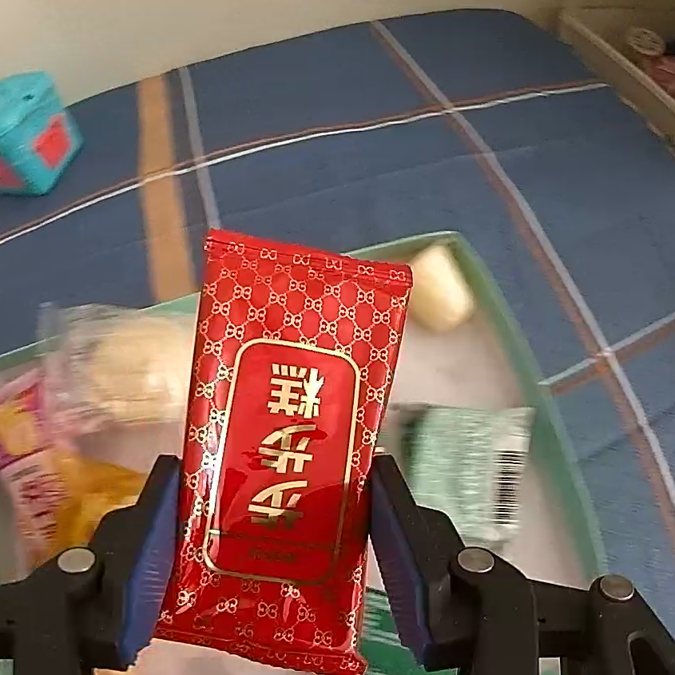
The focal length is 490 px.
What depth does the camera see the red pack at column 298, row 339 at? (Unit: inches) 5.0 inches or so.
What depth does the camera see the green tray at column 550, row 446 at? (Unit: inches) 7.9 inches or so.
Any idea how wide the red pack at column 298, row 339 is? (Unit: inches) Probably around 1.8 inches.
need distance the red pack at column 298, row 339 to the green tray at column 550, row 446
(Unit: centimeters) I get 15.4 centimeters.
